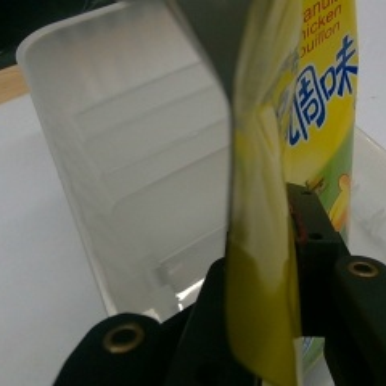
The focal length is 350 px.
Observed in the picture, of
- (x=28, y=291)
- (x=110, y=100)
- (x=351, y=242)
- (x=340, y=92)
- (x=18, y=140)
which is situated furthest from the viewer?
(x=18, y=140)

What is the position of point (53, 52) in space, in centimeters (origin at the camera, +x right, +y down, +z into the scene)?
(-7.8, -8.1, 21.3)

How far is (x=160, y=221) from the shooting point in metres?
0.224

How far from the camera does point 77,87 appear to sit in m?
0.231

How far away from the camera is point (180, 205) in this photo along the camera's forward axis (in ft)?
0.748

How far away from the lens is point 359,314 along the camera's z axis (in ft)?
0.187

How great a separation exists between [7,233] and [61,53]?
0.121 meters

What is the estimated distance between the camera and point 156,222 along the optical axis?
0.733 feet

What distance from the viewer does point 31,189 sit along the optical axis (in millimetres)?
268

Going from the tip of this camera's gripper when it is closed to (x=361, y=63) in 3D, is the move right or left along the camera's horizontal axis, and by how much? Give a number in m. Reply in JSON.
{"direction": "right", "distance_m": 0.120}

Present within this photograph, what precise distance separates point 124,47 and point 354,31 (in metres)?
0.165

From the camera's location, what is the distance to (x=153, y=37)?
233mm

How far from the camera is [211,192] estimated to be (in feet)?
0.755

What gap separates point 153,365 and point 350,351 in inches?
1.41

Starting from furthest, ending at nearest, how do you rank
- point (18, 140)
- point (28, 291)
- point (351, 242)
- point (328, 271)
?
1. point (18, 140)
2. point (28, 291)
3. point (351, 242)
4. point (328, 271)

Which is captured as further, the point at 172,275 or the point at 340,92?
the point at 172,275

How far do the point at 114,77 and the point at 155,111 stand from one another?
3.5 centimetres

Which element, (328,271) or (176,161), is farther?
(176,161)

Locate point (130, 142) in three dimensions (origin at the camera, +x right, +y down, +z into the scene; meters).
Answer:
(-0.041, -0.035, 0.249)

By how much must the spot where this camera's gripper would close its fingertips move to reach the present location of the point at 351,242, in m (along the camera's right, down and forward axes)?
(0.068, 0.022, 0.086)

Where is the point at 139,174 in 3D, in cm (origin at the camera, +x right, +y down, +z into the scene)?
(-3.5, -1.2, 24.2)

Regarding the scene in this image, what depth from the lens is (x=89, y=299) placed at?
0.210 meters

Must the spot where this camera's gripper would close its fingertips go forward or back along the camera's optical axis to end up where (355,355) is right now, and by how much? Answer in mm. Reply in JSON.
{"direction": "back", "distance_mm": 52}

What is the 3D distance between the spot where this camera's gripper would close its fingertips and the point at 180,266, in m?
0.107

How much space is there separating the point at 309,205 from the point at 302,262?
19 millimetres

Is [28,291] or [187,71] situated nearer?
[28,291]

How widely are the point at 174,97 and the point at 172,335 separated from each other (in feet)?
0.710
